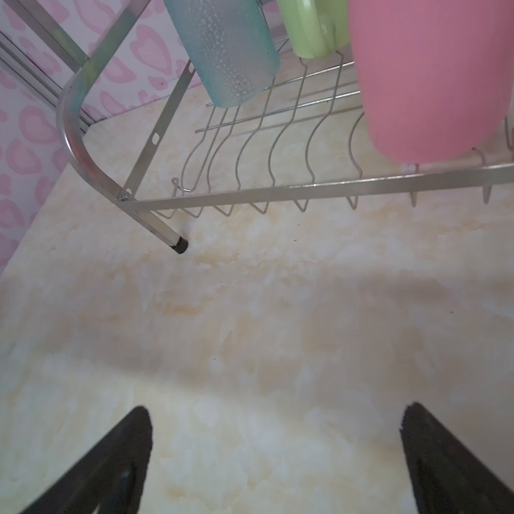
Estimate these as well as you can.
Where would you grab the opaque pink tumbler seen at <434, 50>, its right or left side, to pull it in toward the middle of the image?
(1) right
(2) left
(2)
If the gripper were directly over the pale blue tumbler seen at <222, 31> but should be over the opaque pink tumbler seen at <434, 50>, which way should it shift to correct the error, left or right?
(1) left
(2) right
(2)
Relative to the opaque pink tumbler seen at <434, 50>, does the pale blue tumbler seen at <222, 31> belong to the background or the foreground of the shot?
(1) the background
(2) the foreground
(1)
